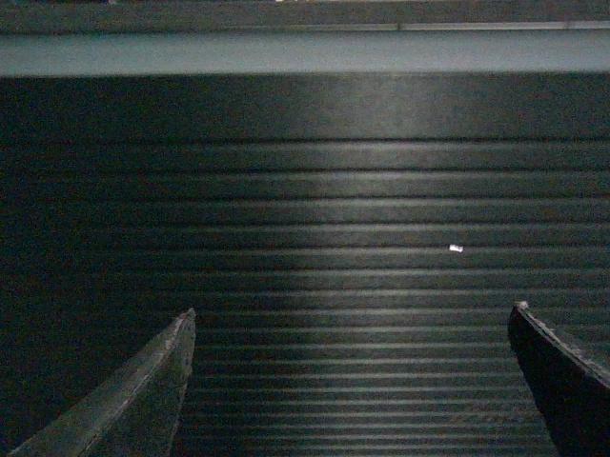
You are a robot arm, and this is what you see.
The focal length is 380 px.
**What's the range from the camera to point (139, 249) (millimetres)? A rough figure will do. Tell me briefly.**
Roughly 310 mm from the viewpoint.

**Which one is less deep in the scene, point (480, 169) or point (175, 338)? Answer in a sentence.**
Point (175, 338) is closer to the camera.

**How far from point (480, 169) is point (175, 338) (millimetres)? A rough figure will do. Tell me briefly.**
approx 253 mm

